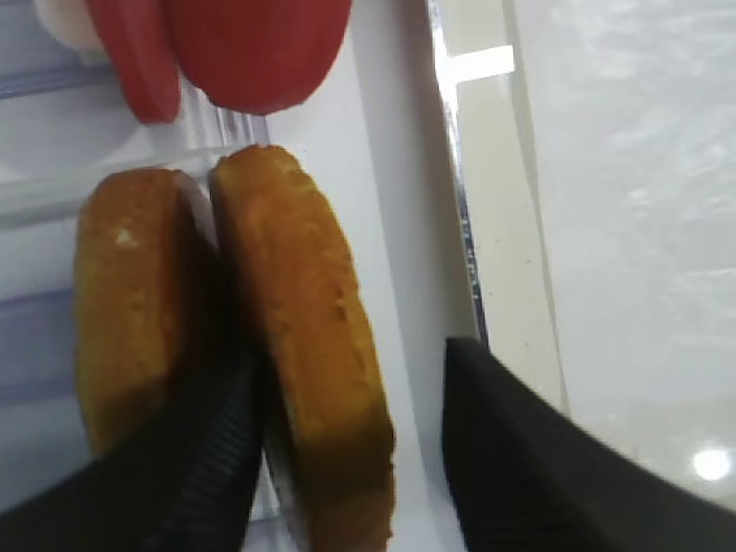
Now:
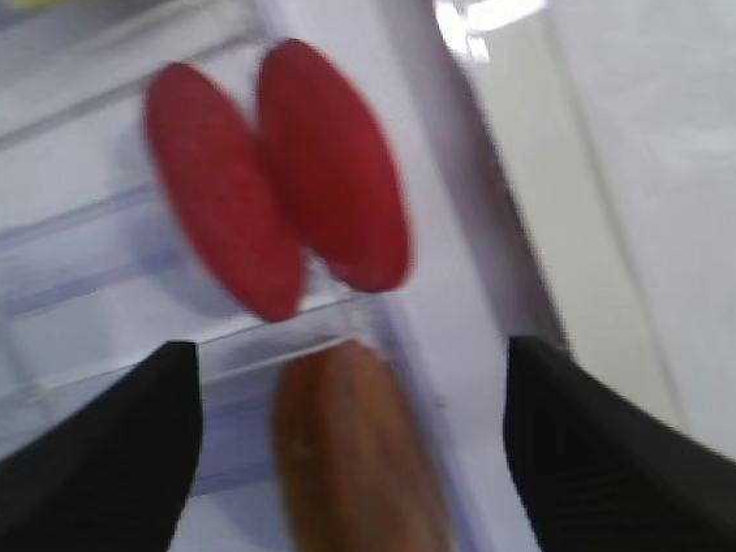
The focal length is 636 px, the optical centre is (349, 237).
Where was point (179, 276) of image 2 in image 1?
[3, 116]
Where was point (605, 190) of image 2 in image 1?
[519, 81]
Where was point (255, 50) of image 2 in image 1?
out of view
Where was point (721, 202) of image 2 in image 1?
[622, 110]
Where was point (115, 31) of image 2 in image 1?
out of view
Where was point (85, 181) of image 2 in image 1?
out of view
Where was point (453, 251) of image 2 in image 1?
[357, 130]
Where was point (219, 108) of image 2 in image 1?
out of view
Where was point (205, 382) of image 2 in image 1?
[14, 265]
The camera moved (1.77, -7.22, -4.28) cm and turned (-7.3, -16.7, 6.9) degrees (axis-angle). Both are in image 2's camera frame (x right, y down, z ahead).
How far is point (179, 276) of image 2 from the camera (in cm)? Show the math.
Match in image 1: (3, 116)
Lens distortion: small
Without the rotation = (3, 116) rotated by (7.3, 16.7, -6.9) degrees = (194, 76)
Shift in y = 76 - 276 = -200 px
Pixels from centre = 76 - 237 = -161 px
Depth = (focal length * move down - pixels from centre * move ahead) / shift = (636 * (-7.22) - (-161) * (-4.28)) / (-200) = (-4591.92 - 689.08) / (-200) = -5281 / (-200) = 26.4 cm
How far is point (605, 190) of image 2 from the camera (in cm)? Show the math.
Match in image 1: (519, 81)
Lens distortion: small
Without the rotation = (519, 81) rotated by (7.3, 16.7, -6.9) degrees = (725, -72)
Shift in y = -72 - 190 = -262 px
Pixels from centre = -72 - 237 = -309 px
Depth = (focal length * move down - pixels from centre * move ahead) / shift = (636 * (-7.22) - (-309) * (-4.28)) / (-262) = (-4591.92 - 1322.52) / (-262) = -5914.44 / (-262) = 22.6 cm
